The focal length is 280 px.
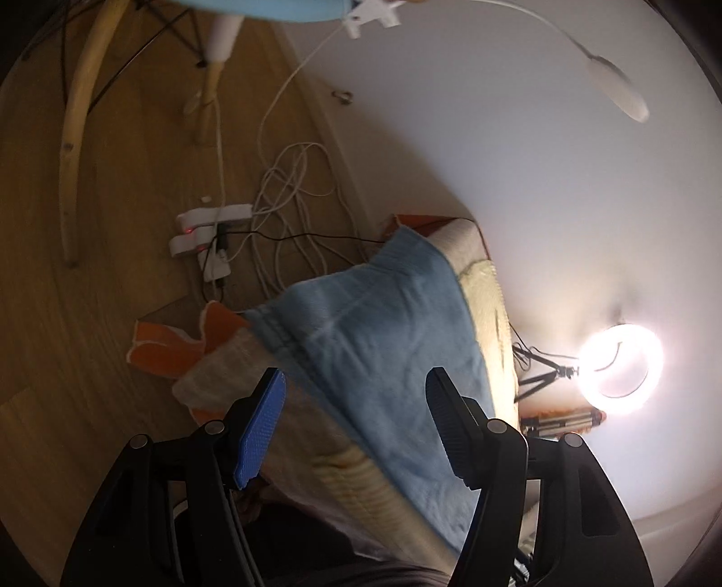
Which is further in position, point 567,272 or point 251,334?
point 567,272

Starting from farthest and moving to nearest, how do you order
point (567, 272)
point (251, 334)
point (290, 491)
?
point (567, 272)
point (290, 491)
point (251, 334)

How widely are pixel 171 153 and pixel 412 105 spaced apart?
0.569 m

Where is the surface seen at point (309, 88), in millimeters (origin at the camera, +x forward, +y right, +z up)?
(669, -145, 661)

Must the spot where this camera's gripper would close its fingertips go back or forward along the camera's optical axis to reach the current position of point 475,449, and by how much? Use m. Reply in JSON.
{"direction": "back", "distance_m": 0.066}

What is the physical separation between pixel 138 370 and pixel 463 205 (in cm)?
75.8

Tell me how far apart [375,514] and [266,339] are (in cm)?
15.2

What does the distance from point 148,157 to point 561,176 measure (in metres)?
0.856

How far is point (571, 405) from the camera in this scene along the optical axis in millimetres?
676

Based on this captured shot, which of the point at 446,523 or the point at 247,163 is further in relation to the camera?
the point at 247,163

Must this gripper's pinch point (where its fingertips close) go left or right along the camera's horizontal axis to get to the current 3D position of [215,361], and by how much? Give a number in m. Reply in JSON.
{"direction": "left", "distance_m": 0.086}

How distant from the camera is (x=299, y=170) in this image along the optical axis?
64.1 cm

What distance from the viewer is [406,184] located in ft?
2.256

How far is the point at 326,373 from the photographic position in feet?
0.490

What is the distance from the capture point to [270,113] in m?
0.584

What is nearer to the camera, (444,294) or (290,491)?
(290,491)

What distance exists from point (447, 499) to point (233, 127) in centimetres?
75.7

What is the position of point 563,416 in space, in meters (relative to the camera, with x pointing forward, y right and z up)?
(0.675, 0.699, -0.393)

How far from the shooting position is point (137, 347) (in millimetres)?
303

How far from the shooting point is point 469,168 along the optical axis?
580 mm

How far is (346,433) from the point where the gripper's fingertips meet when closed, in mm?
48

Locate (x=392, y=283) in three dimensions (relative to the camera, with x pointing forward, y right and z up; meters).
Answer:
(0.225, 0.030, 0.014)

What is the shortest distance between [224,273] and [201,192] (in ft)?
0.571

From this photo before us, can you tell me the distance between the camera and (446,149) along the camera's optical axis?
1.923 feet

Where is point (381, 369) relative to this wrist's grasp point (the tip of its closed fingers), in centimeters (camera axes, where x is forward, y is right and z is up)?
(4.5, 1.7, -1.0)

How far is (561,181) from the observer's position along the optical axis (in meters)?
0.464

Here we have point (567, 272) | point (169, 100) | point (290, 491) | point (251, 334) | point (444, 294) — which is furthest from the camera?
point (567, 272)
